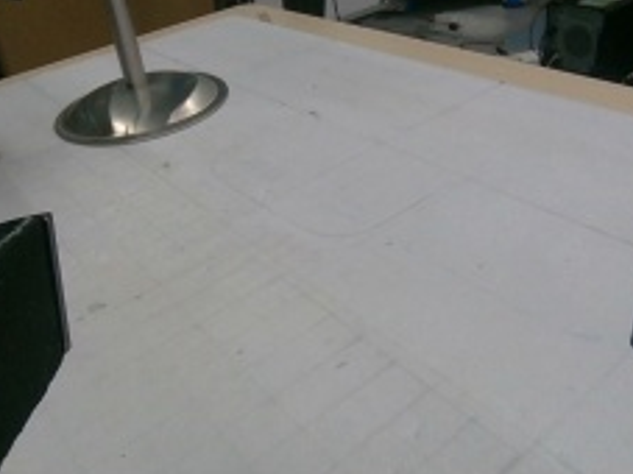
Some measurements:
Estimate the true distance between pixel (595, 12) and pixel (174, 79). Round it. 130 cm
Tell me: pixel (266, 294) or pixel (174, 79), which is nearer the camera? pixel (266, 294)
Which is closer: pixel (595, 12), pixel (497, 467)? pixel (497, 467)
